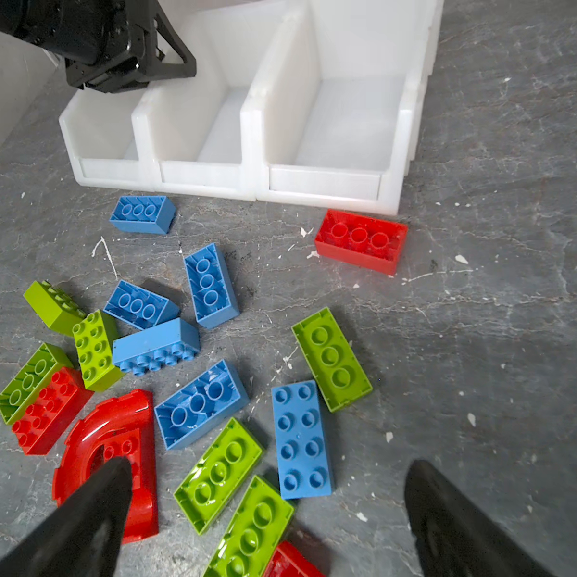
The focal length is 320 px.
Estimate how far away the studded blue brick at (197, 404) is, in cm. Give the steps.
Actual size: about 3.7 cm
Opposite edges: (185, 386), (213, 427)
Apparent size = sqrt((213 - 185)^2 + (427 - 386)^2) = 50 px
Depth = focal length * actual size / apparent size = 320 * 3.7 / 50 = 23.7 cm
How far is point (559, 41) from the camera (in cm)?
28.8
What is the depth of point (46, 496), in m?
0.27
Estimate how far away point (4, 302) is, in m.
0.39
